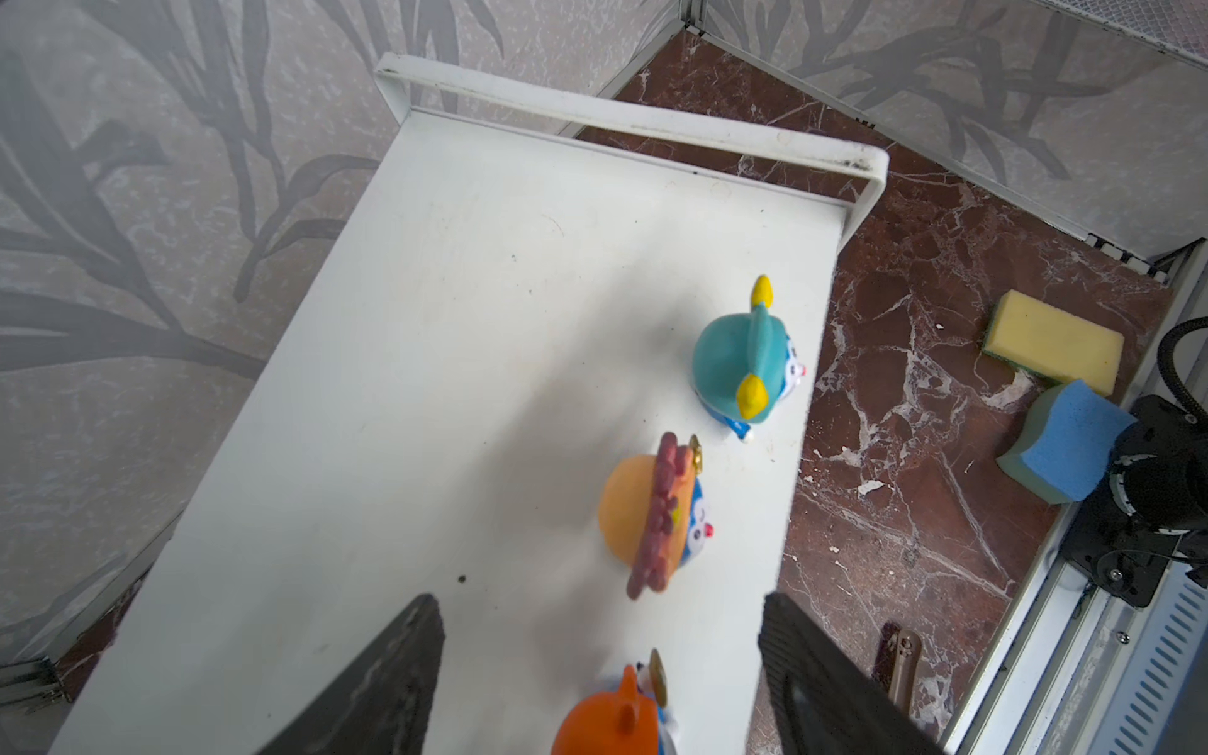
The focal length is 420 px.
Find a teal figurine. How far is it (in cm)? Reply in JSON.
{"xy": [749, 370], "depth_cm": 10.3}
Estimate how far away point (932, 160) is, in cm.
56.4
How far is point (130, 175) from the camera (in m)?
0.319
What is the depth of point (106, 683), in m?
0.134
